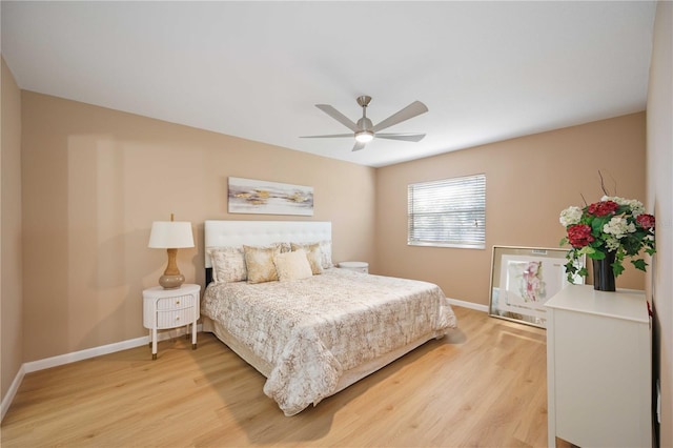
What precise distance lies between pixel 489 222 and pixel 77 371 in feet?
16.5

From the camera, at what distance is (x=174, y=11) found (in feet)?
5.31

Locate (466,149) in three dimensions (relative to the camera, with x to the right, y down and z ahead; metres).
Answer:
(2.00, -1.14, 4.38)

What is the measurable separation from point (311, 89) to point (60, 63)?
1.90 metres

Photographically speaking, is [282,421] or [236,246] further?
[236,246]

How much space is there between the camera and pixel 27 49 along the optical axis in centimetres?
197

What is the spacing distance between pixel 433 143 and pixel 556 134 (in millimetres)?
1461

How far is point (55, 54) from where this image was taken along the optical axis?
2021 millimetres

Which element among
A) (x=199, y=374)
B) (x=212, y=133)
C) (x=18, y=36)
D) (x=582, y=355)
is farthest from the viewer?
(x=212, y=133)

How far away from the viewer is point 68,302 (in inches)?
107

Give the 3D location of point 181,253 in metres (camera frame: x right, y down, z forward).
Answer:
(-1.84, 0.36, 3.37)

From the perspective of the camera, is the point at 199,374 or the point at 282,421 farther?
the point at 199,374

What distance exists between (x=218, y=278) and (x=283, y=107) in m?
2.05

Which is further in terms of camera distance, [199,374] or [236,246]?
[236,246]

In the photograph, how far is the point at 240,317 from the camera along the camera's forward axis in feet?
8.63

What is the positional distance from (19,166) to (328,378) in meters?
3.13

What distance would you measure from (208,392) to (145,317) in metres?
1.14

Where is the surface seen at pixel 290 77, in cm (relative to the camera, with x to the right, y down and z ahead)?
(-37, -120, 232)

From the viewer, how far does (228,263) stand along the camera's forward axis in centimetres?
338

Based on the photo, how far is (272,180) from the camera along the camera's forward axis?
13.8 feet

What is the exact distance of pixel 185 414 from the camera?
1.96 metres

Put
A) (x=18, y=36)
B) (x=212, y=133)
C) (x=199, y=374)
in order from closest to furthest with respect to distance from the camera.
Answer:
1. (x=18, y=36)
2. (x=199, y=374)
3. (x=212, y=133)

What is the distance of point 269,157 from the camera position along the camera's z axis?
4.15 m
